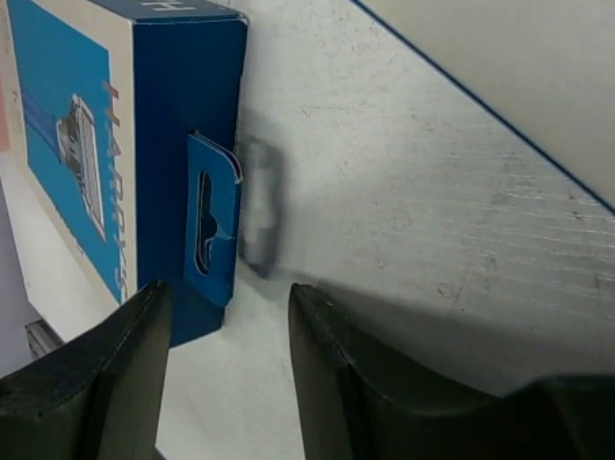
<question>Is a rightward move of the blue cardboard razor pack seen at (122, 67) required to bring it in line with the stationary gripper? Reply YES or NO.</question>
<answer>YES</answer>
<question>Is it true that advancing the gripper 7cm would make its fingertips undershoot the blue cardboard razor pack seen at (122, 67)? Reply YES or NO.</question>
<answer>NO</answer>
